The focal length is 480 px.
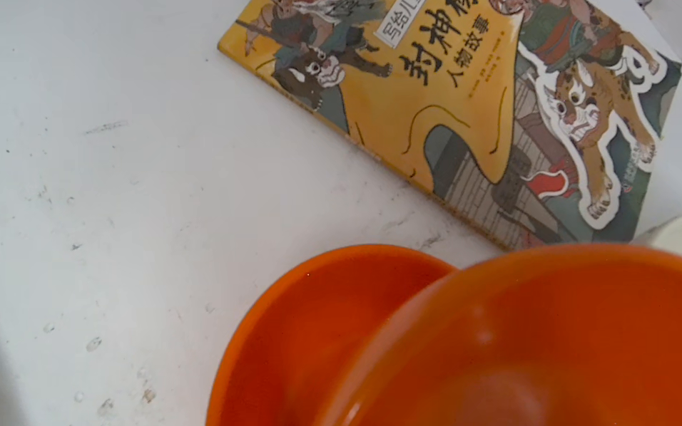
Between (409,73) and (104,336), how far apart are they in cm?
19.1

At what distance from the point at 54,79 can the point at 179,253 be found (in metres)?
0.094

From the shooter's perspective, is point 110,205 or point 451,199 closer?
point 110,205

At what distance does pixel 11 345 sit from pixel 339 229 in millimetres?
139

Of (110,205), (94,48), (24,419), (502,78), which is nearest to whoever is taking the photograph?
(24,419)

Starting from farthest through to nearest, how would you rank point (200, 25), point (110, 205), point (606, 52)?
point (606, 52) > point (200, 25) > point (110, 205)

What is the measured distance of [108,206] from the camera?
189 millimetres

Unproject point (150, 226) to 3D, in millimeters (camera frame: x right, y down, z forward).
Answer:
(-80, 5, 192)

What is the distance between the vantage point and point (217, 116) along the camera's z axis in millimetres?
222

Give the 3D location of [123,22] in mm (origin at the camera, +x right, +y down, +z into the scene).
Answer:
(-106, -86, 224)

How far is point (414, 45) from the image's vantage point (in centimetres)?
26.9

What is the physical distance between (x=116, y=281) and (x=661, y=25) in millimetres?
424

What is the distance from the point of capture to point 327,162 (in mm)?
234

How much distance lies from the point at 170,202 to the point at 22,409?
0.295ft

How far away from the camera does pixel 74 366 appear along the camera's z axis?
0.534 ft

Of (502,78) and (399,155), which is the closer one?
(399,155)

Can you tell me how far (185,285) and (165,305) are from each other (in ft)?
0.036

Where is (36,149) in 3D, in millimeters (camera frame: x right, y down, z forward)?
(-127, -25, 187)

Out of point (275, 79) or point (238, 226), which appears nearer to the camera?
point (238, 226)

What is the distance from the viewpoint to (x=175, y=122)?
0.701 ft

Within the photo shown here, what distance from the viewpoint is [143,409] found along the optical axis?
6.53 inches

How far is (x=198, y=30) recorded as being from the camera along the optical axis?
237mm

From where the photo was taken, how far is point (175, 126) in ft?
0.698
